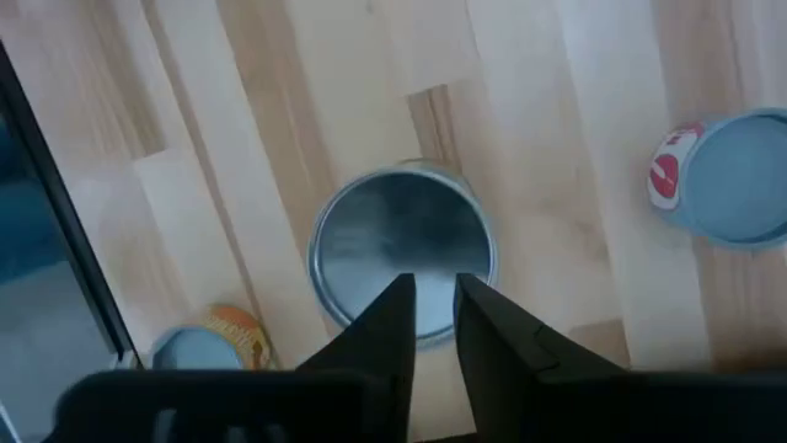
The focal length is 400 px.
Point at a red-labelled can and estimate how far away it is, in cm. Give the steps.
Location: (732, 172)
Opposite edges: (716, 121), (716, 243)
Apparent size = 243 - 121 = 122 px
Physical size ~ 5.8 cm
Depth = focal length * physical size / apparent size = 400 * 5.8 / 122 = 19.0 cm
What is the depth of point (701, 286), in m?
0.23
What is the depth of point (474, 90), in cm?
22.3
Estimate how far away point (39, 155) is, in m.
0.27
